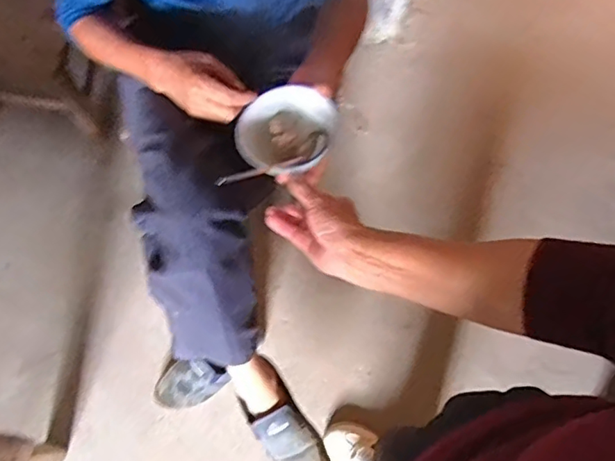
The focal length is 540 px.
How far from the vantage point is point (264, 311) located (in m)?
1.227

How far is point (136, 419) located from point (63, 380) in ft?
0.597

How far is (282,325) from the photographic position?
1.216 metres

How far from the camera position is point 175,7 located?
0.872 meters

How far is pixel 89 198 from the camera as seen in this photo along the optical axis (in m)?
1.346

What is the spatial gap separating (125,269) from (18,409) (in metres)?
0.368

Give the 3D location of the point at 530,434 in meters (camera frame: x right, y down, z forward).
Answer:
(0.133, 0.122, 0.326)

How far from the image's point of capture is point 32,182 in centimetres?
135.8

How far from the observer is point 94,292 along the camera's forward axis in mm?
1264

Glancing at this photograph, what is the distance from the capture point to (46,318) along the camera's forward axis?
4.007 feet

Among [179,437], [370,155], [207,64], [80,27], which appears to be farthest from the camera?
[370,155]

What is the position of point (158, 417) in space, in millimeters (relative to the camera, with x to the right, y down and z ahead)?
(-325, 410, 1172)

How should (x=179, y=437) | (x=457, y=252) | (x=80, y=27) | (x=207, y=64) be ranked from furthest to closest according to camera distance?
(x=179, y=437)
(x=80, y=27)
(x=207, y=64)
(x=457, y=252)

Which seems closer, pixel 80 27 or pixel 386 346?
pixel 80 27

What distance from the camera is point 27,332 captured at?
3.934ft

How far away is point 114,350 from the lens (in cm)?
122.6

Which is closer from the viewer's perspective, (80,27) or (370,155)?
(80,27)

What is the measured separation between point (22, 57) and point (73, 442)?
90.8cm

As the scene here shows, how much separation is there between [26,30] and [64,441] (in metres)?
0.938

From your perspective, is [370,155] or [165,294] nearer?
[165,294]

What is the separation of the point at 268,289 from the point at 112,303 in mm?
374

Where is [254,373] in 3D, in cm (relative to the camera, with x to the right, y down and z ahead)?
(-8.9, 24.1, 90.5)

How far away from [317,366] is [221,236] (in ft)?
1.890
